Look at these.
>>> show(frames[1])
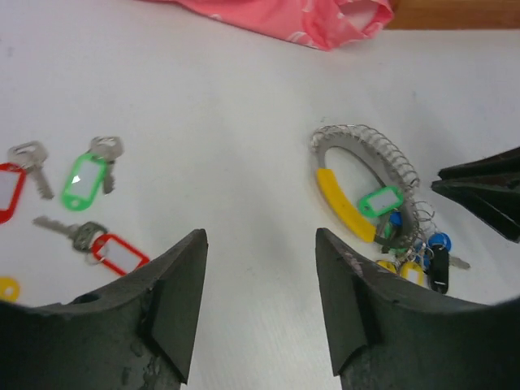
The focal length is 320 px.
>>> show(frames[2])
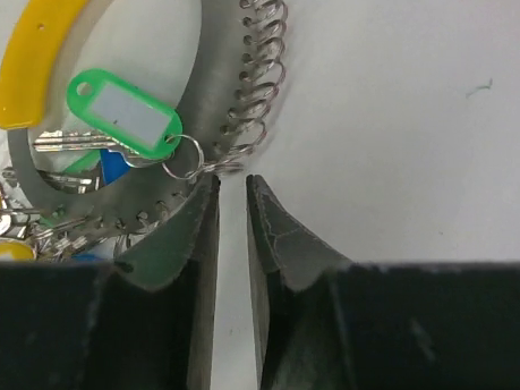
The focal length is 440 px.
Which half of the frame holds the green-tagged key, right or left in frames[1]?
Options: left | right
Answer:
right
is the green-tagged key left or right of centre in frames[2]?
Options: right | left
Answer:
left
